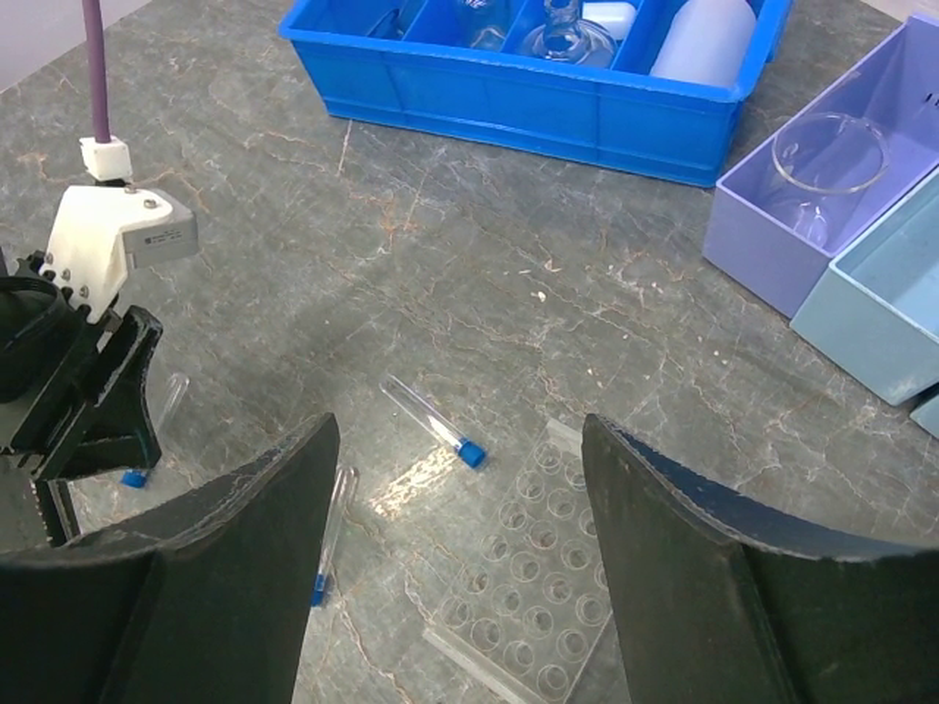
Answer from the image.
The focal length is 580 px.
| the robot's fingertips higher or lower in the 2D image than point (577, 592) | higher |
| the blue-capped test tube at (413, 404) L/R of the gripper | left |
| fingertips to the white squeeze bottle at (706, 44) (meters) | 0.364 |
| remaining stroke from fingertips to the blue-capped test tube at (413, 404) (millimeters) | 139 |
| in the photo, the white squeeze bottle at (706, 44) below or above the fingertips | above |
